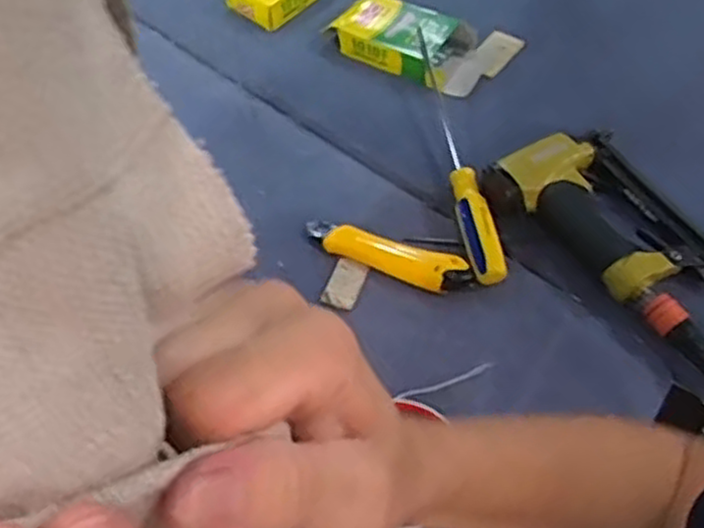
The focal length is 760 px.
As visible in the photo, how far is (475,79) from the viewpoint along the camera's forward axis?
0.799 meters

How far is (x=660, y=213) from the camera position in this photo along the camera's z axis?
25.67 inches

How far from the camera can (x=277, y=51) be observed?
0.852 m

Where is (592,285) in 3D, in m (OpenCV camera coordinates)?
(0.206, 0.018, 0.641)

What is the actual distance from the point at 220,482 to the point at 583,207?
54.2 cm

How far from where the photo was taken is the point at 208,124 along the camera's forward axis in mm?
785

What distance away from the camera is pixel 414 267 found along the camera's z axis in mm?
670

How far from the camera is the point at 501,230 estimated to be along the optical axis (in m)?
0.680

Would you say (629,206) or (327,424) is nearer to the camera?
(327,424)

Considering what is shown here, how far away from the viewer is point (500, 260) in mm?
654

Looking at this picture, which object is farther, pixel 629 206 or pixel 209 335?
pixel 629 206

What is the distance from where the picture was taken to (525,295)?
2.189ft

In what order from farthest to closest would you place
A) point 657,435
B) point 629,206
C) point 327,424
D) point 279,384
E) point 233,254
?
point 629,206 > point 657,435 > point 327,424 > point 279,384 > point 233,254

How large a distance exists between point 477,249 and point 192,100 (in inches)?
14.03

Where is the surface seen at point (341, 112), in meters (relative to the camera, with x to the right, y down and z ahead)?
(-0.011, -0.159, 0.788)

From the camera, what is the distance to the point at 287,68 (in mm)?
827

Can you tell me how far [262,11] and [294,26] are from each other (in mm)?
44

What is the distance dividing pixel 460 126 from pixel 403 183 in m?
0.079

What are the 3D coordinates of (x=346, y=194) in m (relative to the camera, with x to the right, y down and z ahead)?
(-0.005, -0.070, 0.760)

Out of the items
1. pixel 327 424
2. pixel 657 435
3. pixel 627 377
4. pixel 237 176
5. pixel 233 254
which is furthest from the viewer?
pixel 237 176

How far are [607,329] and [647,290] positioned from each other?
4.6 cm

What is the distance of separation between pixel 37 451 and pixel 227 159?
2.066 feet

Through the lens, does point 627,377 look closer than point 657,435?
No
